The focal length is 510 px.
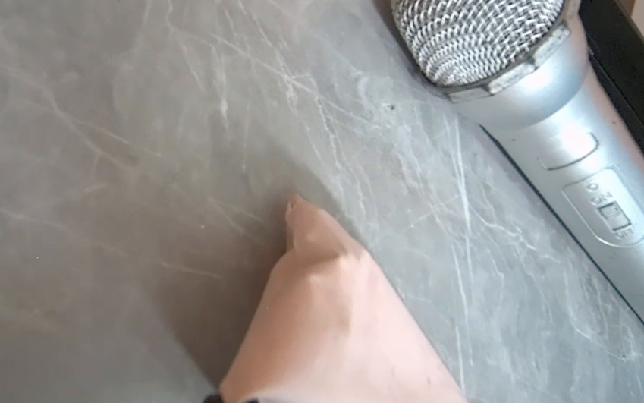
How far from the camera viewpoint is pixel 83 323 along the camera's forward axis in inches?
4.44

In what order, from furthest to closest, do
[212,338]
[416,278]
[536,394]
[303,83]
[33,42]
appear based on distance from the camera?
[536,394], [416,278], [303,83], [212,338], [33,42]

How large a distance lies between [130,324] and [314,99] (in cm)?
8.1

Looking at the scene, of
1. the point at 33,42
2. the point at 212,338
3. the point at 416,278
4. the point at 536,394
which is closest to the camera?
the point at 33,42

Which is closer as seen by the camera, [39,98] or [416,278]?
[39,98]

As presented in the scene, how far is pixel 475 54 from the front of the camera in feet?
0.512

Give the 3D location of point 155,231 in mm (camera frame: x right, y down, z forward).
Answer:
(-42, 7, 124)

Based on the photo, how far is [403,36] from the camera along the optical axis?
0.551 ft

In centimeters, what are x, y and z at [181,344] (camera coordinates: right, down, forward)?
(-3.6, 3.3, 12.8)

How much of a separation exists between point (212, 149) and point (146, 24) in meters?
0.036

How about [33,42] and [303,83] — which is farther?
[303,83]

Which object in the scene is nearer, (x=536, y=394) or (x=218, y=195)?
(x=218, y=195)

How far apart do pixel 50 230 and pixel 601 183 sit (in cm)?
17.6

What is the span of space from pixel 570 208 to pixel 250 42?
132mm

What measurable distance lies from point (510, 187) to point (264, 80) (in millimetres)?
118

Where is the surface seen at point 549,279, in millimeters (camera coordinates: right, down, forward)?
(88, 27, 230)

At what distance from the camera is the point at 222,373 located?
0.134m

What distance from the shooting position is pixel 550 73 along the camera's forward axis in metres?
0.159

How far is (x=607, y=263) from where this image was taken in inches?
8.90

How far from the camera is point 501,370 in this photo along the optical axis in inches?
8.11

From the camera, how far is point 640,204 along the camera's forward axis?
0.662 feet

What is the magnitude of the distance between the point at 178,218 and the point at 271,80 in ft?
0.157

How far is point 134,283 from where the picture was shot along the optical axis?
120 mm
